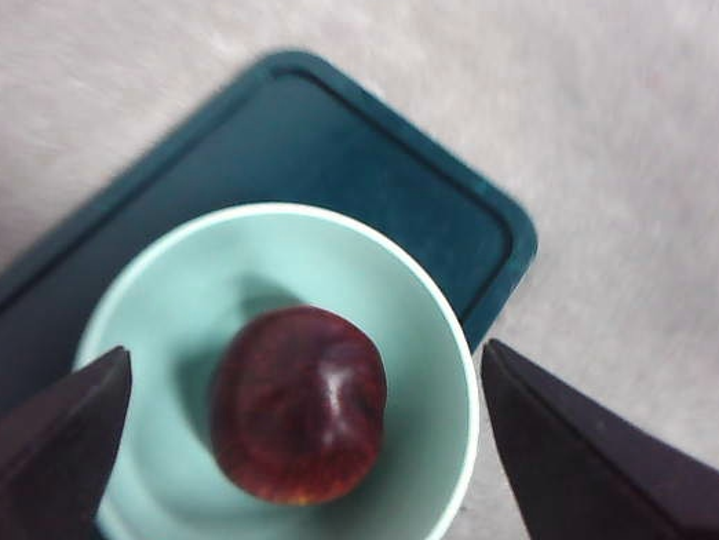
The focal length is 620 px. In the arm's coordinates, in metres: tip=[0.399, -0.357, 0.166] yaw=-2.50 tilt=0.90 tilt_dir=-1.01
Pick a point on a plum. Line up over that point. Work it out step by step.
Plum: pixel (299, 423)
Spot straight below the gripper: (288, 437)
Gap right in the picture ≈ 0.003 m
Gap up in the picture ≈ 0.004 m
Picture right, in the arm's axes = (cos(yaw), sin(yaw)) = (cos(-2.50), sin(-2.50)) = (-0.801, -0.598)
Picture up, in the arm's axes = (-sin(yaw), cos(yaw)) = (0.598, -0.801)
Move = gap right · picture right + gap up · picture up = 0.003 · (-0.801, -0.598) + 0.004 · (0.598, -0.801) = (0.000, -0.005) m
Goal = tip + move = (0.399, -0.357) + (0.000, -0.005) = (0.399, -0.362) m
Length of the move = √(0.000² + (-0.005)²) = 0.005 m
Already lined up (within 0.02 m)? 0.005 < 0.02, so yes
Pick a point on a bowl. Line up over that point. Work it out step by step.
Bowl: pixel (411, 334)
Spot straight below the gripper: (288, 437)
Gap right in the picture ≈ 0.044 m
Gap up in the picture ≈ 0.039 m
Picture right, in the arm's axes = (cos(yaw), sin(yaw)) = (cos(-2.50), sin(-2.50)) = (-0.801, -0.598)
Picture up, in the arm's axes = (-sin(yaw), cos(yaw)) = (0.598, -0.801)
Move = gap right · picture right + gap up · picture up = 0.044 · (-0.801, -0.598) + 0.039 · (0.598, -0.801) = (-0.012, -0.058) m
Goal = tip + move = (0.399, -0.357) + (-0.012, -0.058) = (0.387, -0.415) m
Length of the move = √((-0.012)² + (-0.058)²) = 0.059 m
Already lined up (within 0.02 m)? 0.059 ≥ 0.02, so no
